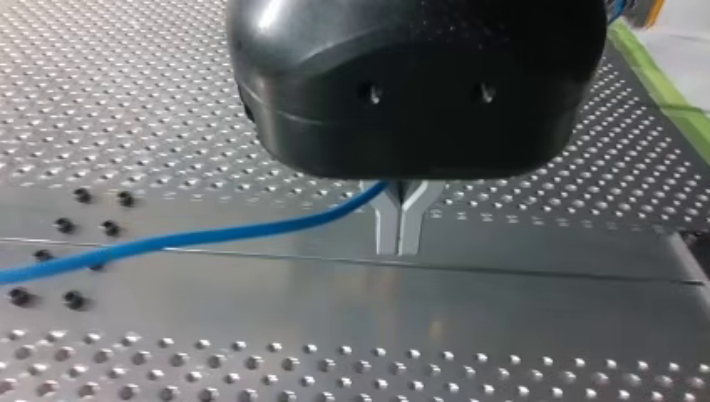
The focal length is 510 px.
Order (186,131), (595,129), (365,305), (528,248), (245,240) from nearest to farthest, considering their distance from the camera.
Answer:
(365,305) → (245,240) → (528,248) → (186,131) → (595,129)

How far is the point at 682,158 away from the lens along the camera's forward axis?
48.7 centimetres

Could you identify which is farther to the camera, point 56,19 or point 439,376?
point 56,19

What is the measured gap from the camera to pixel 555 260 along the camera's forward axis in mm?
367

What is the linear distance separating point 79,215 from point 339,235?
17.7cm

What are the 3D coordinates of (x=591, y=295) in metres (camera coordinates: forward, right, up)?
(0.345, 0.156, -0.053)

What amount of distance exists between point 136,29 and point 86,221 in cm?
31.1

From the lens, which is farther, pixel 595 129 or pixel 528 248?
pixel 595 129

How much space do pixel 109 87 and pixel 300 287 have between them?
0.294 meters

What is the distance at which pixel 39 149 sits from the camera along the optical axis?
396 mm

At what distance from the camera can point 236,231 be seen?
0.342 metres

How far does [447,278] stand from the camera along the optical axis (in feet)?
1.121

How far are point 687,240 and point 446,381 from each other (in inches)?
9.51

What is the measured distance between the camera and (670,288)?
35.8 centimetres

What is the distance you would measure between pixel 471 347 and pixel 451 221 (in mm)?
110

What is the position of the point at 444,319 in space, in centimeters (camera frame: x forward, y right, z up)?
(31.7, 5.2, -6.4)

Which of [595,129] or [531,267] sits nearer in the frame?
[531,267]

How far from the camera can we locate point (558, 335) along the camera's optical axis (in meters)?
0.317

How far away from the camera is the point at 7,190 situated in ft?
1.176

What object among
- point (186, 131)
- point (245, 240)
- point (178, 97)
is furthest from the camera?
point (178, 97)

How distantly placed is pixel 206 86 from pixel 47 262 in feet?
0.800

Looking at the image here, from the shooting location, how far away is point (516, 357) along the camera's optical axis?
0.992ft

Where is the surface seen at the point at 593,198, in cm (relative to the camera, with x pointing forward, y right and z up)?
(42.6, 19.4, 1.5)
